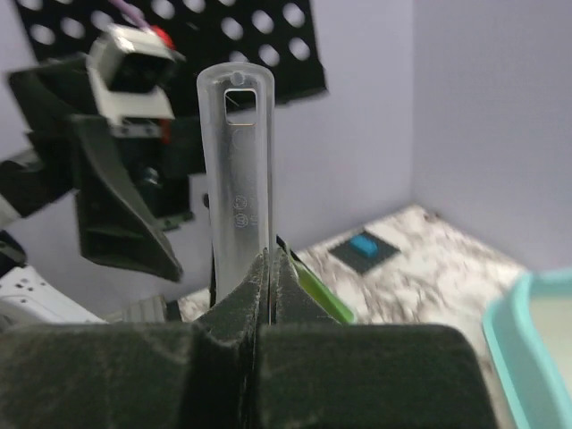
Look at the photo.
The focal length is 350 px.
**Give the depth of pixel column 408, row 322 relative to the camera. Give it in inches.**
roughly 26.8 in

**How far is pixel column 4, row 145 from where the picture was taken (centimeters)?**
roughly 58.9 cm

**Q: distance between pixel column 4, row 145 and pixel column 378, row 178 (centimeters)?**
roughly 81.9 cm

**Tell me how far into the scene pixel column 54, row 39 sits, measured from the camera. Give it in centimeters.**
roughly 48.0 cm

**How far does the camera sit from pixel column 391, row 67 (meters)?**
roughly 0.832 m

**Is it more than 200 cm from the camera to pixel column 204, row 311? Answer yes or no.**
no

